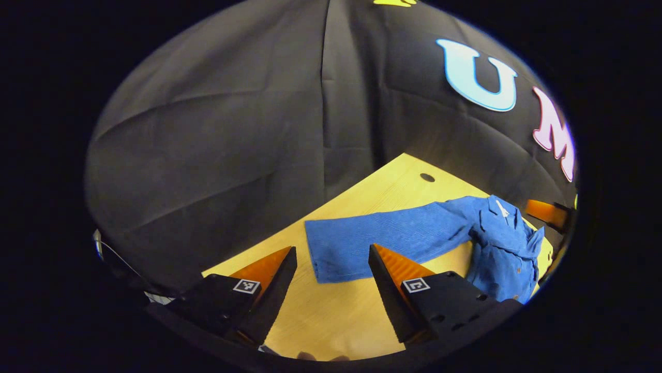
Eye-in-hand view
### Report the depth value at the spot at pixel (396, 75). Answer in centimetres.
About 41.1 centimetres

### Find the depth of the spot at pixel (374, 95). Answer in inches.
About 20.4 inches

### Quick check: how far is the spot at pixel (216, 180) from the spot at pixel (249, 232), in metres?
About 0.281 metres

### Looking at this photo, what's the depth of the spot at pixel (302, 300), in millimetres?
About 161 millimetres

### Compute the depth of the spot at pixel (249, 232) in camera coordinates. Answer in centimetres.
About 59.7 centimetres

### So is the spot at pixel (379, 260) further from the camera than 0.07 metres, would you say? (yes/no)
Yes

